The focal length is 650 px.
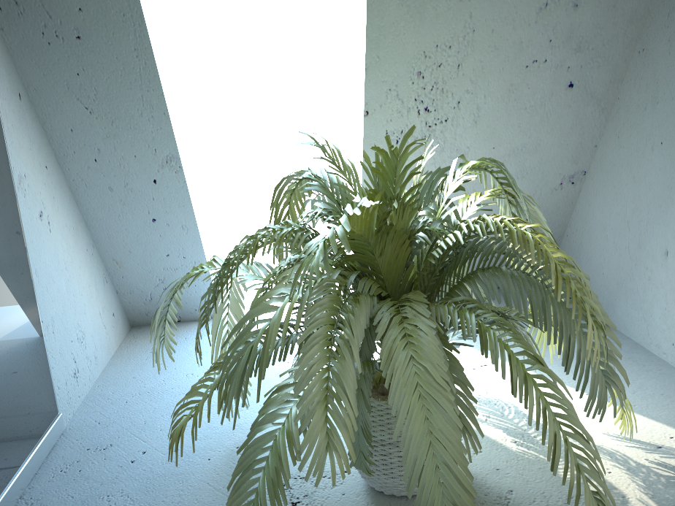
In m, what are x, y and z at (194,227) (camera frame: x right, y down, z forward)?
(-0.57, -0.10, 2.61)

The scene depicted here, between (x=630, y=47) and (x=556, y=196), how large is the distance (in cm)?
71

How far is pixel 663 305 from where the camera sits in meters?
2.20

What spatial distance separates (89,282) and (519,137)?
1.74 metres

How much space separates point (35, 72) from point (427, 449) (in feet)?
5.45

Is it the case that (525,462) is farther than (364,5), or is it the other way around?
(364,5)

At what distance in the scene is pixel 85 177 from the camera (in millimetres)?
2344

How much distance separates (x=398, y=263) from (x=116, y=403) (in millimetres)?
1295

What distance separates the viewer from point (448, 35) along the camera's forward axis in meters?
2.09

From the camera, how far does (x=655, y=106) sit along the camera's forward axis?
2131 mm

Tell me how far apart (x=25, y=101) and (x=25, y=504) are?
1.20 m

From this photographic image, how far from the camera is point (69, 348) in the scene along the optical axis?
2211 millimetres

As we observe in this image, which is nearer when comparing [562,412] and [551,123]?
[562,412]

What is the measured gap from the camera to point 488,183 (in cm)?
262

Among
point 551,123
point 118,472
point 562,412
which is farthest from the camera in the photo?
point 551,123

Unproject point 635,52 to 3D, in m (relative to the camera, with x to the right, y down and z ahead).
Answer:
(1.02, -0.69, 2.22)

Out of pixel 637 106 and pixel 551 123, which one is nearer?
pixel 637 106

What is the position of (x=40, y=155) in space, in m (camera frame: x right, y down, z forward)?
(-0.97, -0.32, 2.12)

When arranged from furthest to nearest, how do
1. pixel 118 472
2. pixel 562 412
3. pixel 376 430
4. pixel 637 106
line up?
pixel 637 106
pixel 562 412
pixel 118 472
pixel 376 430

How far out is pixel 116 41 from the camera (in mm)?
1961

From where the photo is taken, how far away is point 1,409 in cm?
167

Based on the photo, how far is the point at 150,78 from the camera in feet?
6.80

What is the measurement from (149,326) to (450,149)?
161 centimetres
